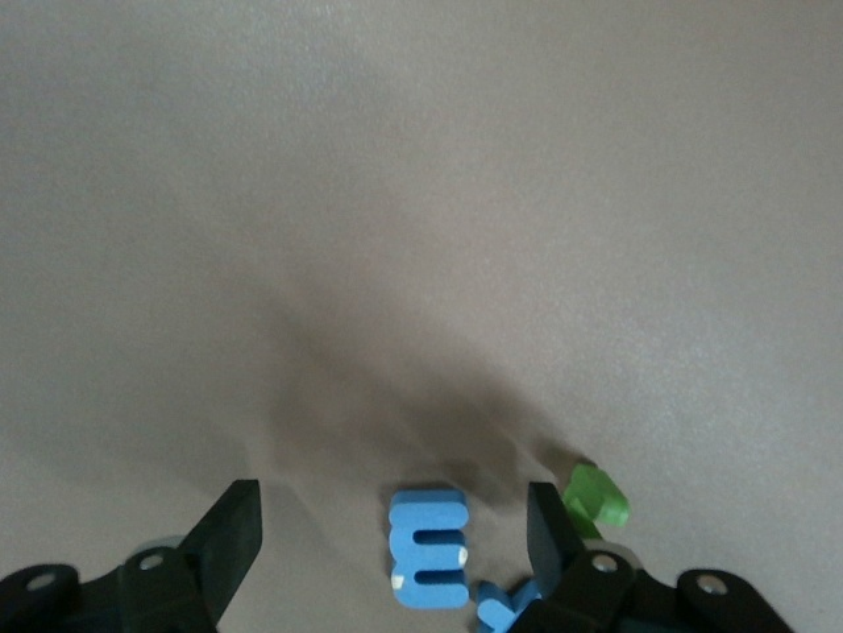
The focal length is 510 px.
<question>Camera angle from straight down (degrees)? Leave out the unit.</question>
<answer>9</answer>
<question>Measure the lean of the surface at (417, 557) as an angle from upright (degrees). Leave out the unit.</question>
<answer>88</answer>
